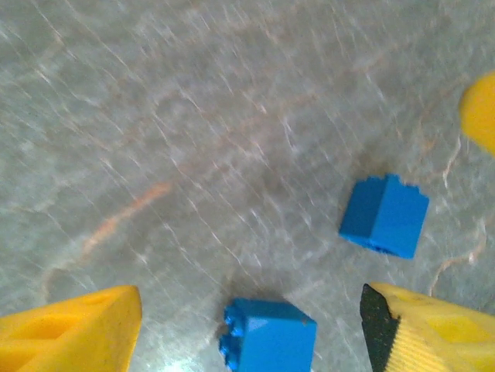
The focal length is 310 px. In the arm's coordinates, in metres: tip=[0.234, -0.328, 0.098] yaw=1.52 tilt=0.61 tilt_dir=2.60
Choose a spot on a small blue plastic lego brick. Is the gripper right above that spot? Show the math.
Small blue plastic lego brick: at (385, 213)
Where the gripper would land: (202, 259)
Error right in the picture ~ 0.099 m
Error up in the picture ~ 0.024 m
Picture right, in the arm's axes = (cos(yaw), sin(yaw)) = (cos(1.52), sin(1.52)) = (0.051, 0.999)
Picture up, in the arm's axes = (-sin(yaw), cos(yaw)) = (-0.999, 0.051)
Move = error right * picture right + error up * picture up = 0.099 * (0.051, 0.999) + 0.024 * (-0.999, 0.051) = (-0.019, 0.100) m
Goal = tip + move = (0.234, -0.328) + (-0.019, 0.100) = (0.215, -0.228) m
Distance to move = sqrt((-0.019)**2 + 0.100**2) = 0.102 m
Lined up (within 0.02 m)? 0.102 >= 0.02, so no
